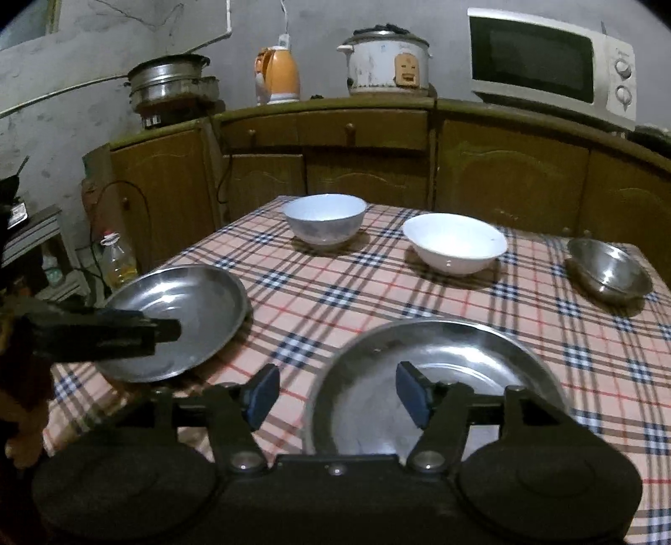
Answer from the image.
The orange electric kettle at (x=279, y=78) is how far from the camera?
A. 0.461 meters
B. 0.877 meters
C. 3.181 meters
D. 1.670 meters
B
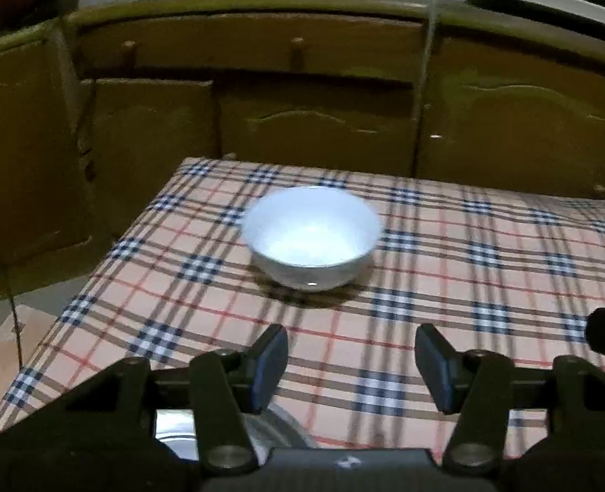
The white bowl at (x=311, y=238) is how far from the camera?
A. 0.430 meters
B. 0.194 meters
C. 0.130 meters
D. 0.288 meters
A
